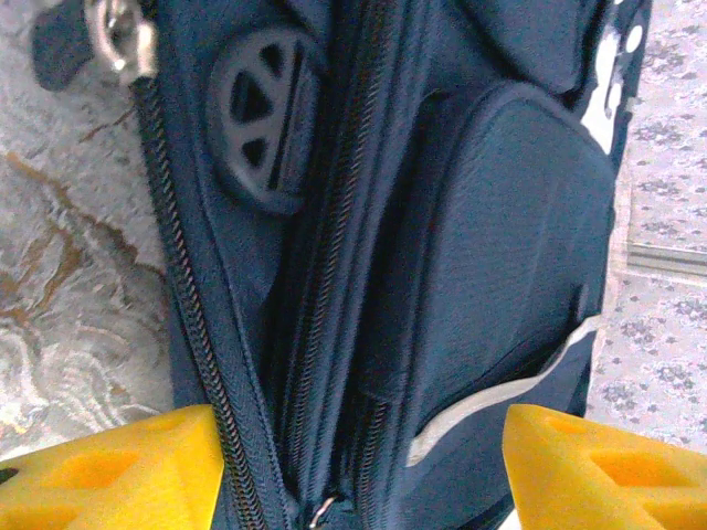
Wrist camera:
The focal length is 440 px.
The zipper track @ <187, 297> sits 0.080 m from the camera.
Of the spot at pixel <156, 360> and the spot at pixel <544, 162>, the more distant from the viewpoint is the spot at pixel <544, 162>.
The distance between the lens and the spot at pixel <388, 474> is 0.115 m.
